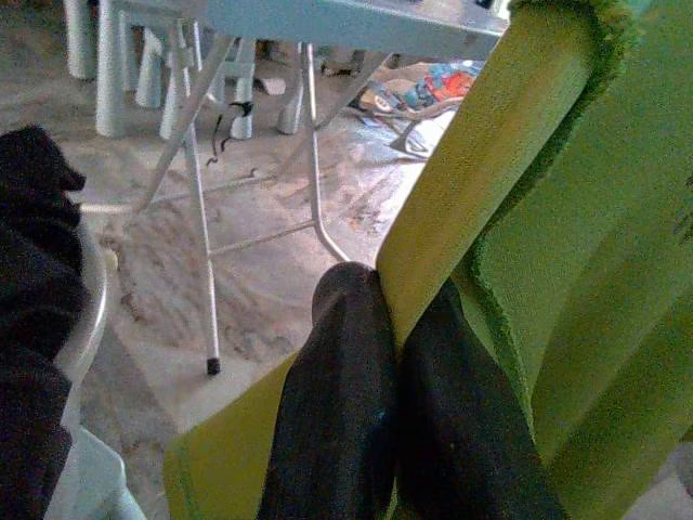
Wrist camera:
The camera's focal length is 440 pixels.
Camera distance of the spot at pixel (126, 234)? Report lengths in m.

Roughly 1.079 meters.

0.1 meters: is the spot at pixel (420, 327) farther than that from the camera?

No.

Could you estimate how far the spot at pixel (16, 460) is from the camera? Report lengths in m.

Somewhere near 0.197 meters.

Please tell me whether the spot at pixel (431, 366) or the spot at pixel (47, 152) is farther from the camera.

It's the spot at pixel (47, 152).

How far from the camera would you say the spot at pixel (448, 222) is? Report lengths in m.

I'd estimate 0.069 meters.

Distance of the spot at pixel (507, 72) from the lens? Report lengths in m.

About 0.067 meters.

